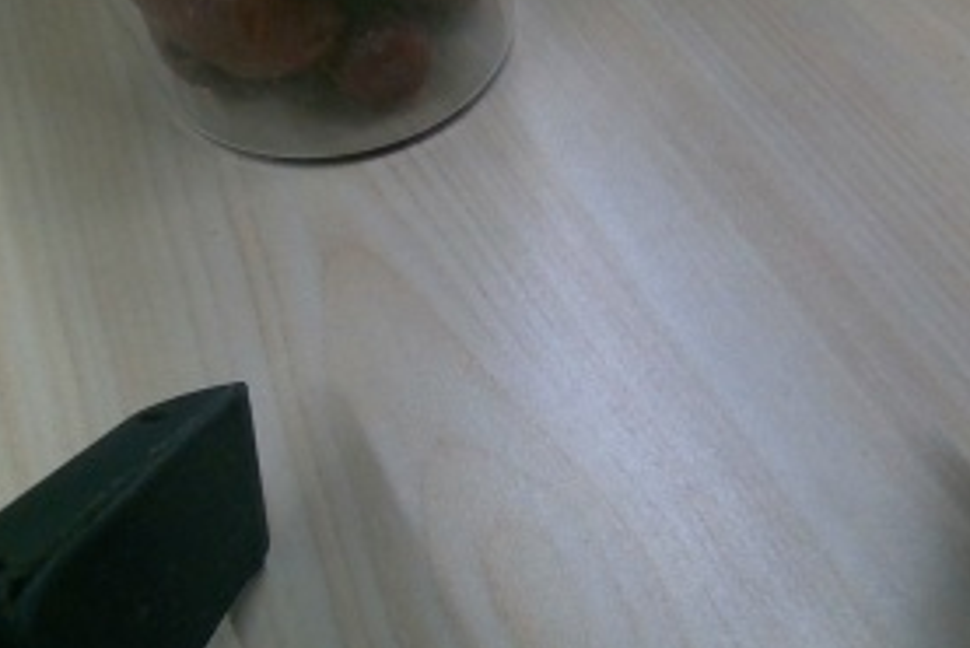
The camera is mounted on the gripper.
To lose sight of the jar as quickly as possible by panning, which way should the camera go, right or left?
(A) left
(B) right
(B)
Nudging the jar so it sits further from the image's vertical centre line means moving it which way, right or left?
(A) right
(B) left
(B)
